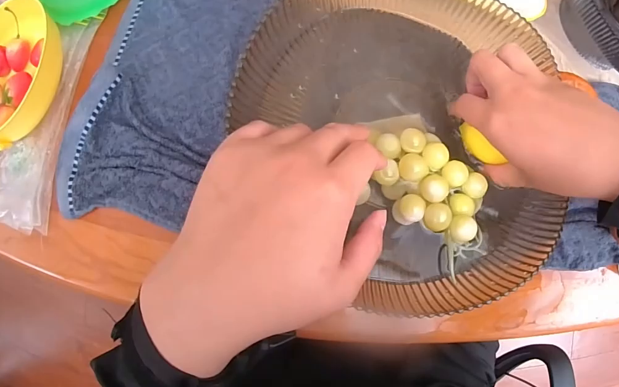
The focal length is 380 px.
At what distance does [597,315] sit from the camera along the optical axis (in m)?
0.324

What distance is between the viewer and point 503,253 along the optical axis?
0.264 meters

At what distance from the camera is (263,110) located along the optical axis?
0.902 feet

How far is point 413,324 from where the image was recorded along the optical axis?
0.308m

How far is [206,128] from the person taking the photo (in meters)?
0.310

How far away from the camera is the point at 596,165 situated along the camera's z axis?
0.176 metres

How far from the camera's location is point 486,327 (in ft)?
1.030

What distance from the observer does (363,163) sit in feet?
0.700

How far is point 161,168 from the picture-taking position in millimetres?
290
